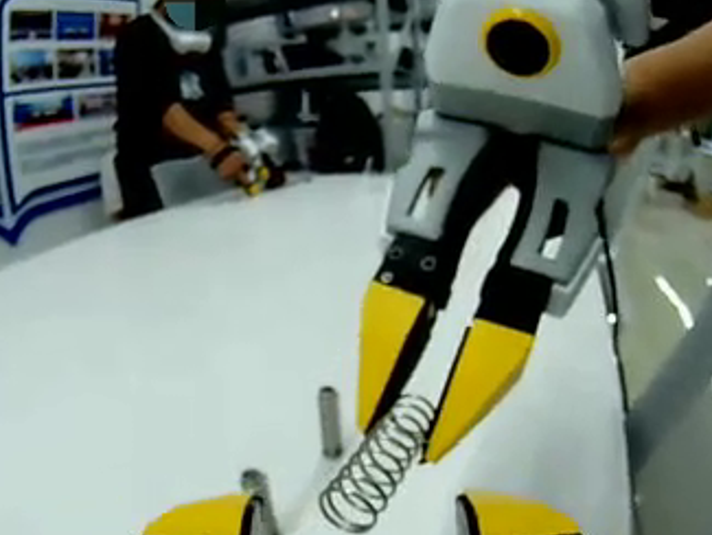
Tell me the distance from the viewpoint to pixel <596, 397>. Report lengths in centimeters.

36.3

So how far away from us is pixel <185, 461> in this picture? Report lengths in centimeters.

31.6

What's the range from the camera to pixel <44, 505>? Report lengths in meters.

0.252

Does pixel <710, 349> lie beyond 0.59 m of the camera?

No

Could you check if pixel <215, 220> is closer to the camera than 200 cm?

Yes

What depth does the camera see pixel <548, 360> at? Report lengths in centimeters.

43.3

